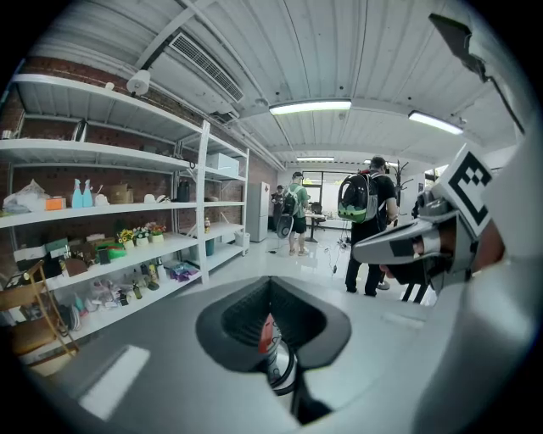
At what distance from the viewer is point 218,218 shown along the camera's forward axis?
239.1 cm

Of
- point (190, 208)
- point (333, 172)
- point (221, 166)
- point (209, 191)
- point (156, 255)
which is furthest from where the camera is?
point (333, 172)

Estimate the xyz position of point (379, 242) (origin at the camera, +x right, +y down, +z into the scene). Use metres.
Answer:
(0.112, 0.025, 0.108)

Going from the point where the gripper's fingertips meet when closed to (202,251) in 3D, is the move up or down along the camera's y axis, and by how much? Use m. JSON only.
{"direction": "down", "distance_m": 0.324}

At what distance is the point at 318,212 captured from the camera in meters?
4.862

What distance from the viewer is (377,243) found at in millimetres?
110

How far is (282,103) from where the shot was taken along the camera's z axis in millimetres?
1412

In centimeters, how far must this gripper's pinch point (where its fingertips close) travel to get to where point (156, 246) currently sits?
139.1

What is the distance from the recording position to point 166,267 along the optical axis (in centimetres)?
126.6

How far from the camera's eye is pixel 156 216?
1296 millimetres

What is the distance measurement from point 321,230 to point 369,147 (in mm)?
3310

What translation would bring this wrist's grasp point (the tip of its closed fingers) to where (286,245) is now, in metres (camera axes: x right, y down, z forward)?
(0.358, 0.597, 2.890)

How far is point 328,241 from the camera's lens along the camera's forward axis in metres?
3.456

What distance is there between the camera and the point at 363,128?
83.07 inches

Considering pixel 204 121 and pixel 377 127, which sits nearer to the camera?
pixel 204 121

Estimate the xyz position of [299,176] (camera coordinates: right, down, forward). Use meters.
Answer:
(0.561, -0.805, 2.386)

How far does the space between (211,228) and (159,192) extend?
2.864 feet

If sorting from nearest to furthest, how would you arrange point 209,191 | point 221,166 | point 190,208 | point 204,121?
point 204,121, point 221,166, point 190,208, point 209,191

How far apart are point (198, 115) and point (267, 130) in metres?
1.682

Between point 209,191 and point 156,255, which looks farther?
point 209,191

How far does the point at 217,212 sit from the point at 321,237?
3019 millimetres

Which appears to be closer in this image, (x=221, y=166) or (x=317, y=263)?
(x=221, y=166)

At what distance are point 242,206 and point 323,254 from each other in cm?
216.3

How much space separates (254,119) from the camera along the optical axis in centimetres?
231.2

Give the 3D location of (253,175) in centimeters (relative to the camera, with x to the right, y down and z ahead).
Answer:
(-50.4, -121.1, 353.9)

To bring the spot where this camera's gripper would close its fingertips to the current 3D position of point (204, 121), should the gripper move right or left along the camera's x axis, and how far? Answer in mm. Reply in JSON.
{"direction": "left", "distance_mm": 736}

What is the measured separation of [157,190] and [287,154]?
4.183m
